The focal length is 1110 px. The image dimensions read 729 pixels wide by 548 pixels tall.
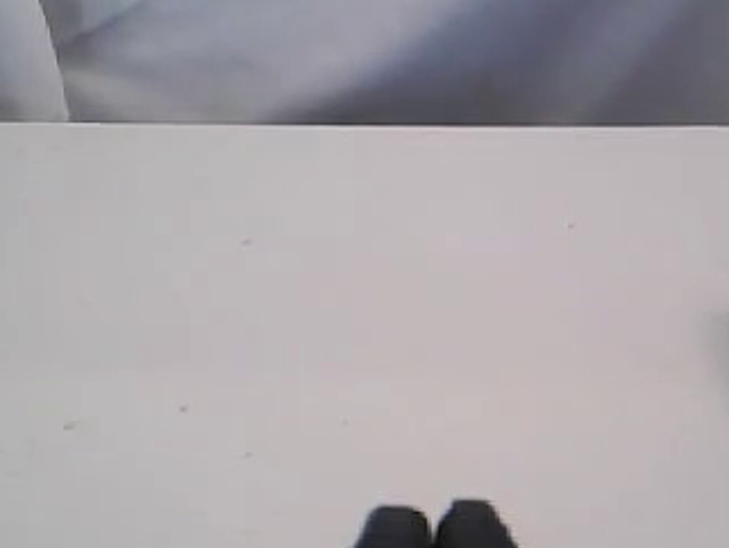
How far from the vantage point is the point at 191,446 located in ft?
1.373

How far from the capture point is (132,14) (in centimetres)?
88.9

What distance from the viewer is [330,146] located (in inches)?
25.68

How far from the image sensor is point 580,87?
2.892 ft

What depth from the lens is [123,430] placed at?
0.428 metres

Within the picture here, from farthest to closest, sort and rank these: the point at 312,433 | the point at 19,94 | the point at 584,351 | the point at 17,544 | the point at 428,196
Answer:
1. the point at 19,94
2. the point at 428,196
3. the point at 584,351
4. the point at 312,433
5. the point at 17,544

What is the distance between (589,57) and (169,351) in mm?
513

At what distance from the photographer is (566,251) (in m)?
0.541

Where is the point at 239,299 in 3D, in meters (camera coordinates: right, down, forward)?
(-0.056, 0.011, 0.508)

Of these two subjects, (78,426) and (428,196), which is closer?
(78,426)

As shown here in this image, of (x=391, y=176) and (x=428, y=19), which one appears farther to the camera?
(x=428, y=19)

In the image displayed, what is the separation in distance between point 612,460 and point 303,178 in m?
0.274

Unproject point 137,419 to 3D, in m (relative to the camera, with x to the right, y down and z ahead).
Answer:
(-0.087, 0.056, 0.434)

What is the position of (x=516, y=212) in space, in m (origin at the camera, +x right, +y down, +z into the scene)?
(0.079, -0.032, 0.578)

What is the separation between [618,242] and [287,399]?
0.653 ft

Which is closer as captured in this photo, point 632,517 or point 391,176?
point 632,517

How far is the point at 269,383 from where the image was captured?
1.486 feet

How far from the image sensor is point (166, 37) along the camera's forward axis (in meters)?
0.894

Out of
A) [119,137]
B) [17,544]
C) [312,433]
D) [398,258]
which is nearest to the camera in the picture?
[17,544]

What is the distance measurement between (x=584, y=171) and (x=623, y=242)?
84 mm

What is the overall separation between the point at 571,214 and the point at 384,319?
0.452ft

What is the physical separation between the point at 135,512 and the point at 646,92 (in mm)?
623

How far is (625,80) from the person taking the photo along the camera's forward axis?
34.64 inches
